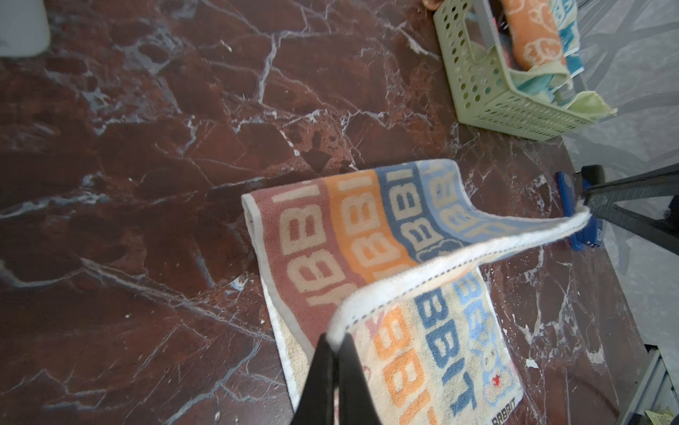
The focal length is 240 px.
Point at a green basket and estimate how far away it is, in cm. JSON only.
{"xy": [491, 107], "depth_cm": 33.2}
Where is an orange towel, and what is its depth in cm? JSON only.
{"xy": [536, 40], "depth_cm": 33.8}
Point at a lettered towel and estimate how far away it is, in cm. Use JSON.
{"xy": [373, 244], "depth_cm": 23.1}
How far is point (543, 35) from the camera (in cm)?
34.3
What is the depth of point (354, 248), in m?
0.221
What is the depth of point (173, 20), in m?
0.207
